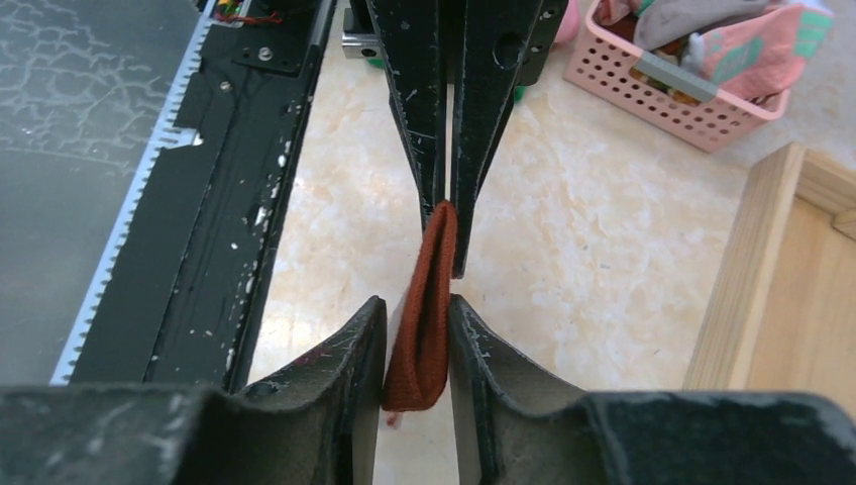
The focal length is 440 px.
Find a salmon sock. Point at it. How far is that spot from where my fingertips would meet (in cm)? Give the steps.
Where the fingertips would meet: pixel (416, 306), depth ≈ 14.9 cm
Salmon sock: pixel (417, 373), depth ≈ 13.7 cm
Ahead = object depth − fingertip depth = 13.7 − 14.9 = -1.2 cm
Right of the fingertips ≈ 0.1 cm
Down from the fingertips ≈ 2.0 cm
Total distance = √(ahead² + right² + down²) = √((-1.2)² + 0.1² + 2.0²) = 2.3 cm
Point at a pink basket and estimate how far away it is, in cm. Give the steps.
Position in the image: (712, 123)
Edge pixels: (577, 41), (758, 126)
Apparent size = √((758 − 577)² + (126 − 41)²) = 200 px
Actual size ≈ 19.7 cm
Depth = focal length × actual size ÷ apparent size = 440 × 19.7 ÷ 200 = 43.3 cm
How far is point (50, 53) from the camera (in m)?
0.43
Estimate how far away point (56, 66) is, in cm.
42.3
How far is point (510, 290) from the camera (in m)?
0.41
